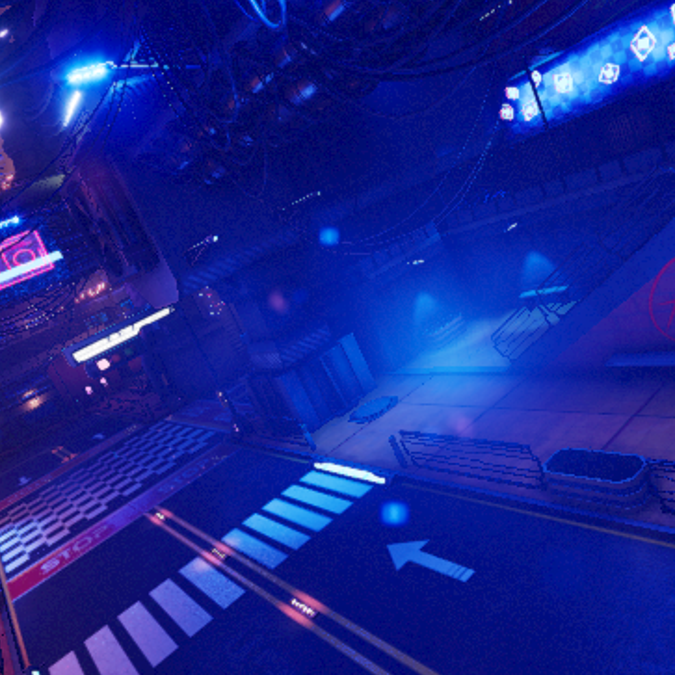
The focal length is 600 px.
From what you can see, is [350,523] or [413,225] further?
[413,225]

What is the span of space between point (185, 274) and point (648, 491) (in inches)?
651

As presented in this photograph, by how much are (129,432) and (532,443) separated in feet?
105

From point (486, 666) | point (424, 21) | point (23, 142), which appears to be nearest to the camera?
point (486, 666)

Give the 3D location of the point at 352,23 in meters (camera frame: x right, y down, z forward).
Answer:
(0.33, -6.49, 12.54)

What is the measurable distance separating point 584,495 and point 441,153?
20793mm

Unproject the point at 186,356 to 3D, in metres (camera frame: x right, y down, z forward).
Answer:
(-10.47, 1.38, 41.92)

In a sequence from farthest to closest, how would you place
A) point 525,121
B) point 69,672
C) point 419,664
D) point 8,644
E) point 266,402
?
1. point 525,121
2. point 266,402
3. point 8,644
4. point 69,672
5. point 419,664

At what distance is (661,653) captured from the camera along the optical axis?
898 centimetres

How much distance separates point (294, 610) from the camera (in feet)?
46.4

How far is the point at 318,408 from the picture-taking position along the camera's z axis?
82.1 feet

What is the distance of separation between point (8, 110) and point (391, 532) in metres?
38.0

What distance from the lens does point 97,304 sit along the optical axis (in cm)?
6181

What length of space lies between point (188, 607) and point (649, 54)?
27302mm

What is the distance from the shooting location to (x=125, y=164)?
21.1 metres

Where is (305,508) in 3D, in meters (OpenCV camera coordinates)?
(-0.99, 5.51, 18.93)

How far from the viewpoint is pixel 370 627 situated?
1243 centimetres

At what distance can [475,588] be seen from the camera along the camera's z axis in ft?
39.8

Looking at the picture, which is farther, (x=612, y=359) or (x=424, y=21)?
(x=612, y=359)

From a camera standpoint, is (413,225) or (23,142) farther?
(23,142)

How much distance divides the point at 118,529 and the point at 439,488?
14.9m

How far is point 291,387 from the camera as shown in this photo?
24211 mm

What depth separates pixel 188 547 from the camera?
19999 mm
